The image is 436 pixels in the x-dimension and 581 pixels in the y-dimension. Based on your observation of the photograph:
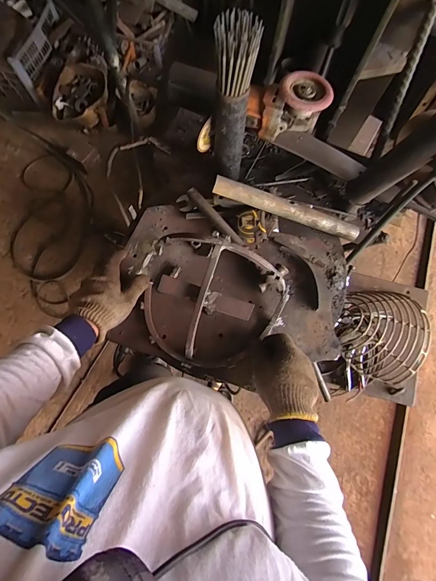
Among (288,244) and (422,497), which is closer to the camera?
(288,244)

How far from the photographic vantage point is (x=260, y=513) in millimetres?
349

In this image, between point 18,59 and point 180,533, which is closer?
point 180,533

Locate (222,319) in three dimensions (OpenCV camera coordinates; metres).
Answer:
(0.008, 0.050, 0.567)

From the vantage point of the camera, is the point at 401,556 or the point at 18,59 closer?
the point at 401,556

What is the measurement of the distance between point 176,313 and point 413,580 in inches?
51.54

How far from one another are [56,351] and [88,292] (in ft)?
0.38

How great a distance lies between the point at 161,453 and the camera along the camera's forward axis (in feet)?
0.97

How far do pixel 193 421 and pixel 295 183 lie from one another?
513 millimetres

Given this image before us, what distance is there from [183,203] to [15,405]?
42.6 centimetres

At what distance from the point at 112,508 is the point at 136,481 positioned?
0.104ft

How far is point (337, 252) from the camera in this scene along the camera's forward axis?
2.045ft

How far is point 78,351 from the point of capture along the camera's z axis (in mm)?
463

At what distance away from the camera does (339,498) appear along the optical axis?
0.40 metres

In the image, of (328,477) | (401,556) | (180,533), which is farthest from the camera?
(401,556)

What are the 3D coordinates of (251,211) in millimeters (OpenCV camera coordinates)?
(62, -146, 592)

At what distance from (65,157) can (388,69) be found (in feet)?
4.54

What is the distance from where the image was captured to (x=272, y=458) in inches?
17.23

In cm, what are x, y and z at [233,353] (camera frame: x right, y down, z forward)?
(2.6, 10.6, 53.9)

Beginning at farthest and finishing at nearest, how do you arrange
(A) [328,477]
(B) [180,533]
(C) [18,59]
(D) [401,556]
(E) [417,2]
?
1. (C) [18,59]
2. (D) [401,556]
3. (E) [417,2]
4. (A) [328,477]
5. (B) [180,533]

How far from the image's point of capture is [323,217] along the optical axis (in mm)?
596

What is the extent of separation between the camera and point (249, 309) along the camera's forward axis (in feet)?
1.55

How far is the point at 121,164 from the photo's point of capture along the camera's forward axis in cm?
142.9
